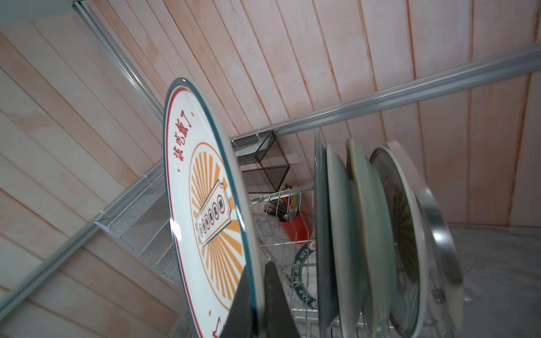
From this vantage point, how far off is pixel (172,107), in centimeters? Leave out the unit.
17.0
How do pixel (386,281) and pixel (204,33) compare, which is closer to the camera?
pixel (386,281)
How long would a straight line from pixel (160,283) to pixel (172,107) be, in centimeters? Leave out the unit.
76.8
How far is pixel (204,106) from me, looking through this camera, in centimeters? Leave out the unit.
8.9
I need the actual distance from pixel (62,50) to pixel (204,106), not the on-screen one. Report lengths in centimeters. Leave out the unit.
80.5
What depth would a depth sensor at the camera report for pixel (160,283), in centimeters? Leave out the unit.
71.2
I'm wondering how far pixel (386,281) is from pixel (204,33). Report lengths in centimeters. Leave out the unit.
60.5
